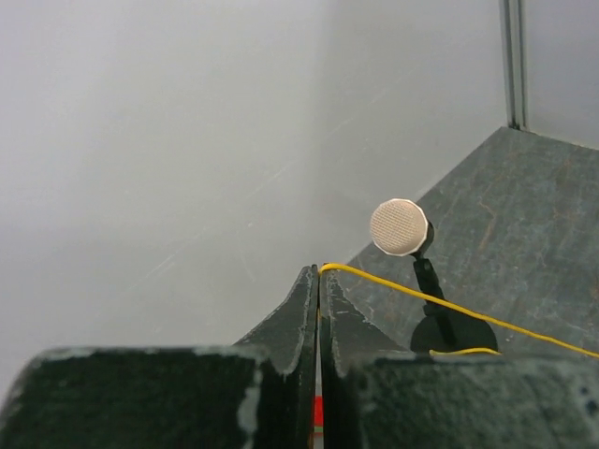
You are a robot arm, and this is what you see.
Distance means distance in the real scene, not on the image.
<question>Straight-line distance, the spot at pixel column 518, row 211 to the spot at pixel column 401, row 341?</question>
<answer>~302 millimetres</answer>
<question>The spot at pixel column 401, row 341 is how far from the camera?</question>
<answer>~585 millimetres</answer>
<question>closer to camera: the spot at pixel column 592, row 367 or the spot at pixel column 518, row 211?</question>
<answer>the spot at pixel column 592, row 367</answer>
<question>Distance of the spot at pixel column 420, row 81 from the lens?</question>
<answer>~662 millimetres</answer>
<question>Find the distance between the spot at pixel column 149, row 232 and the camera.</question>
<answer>~524 millimetres</answer>
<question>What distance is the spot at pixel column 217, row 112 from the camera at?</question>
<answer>~509 millimetres</answer>
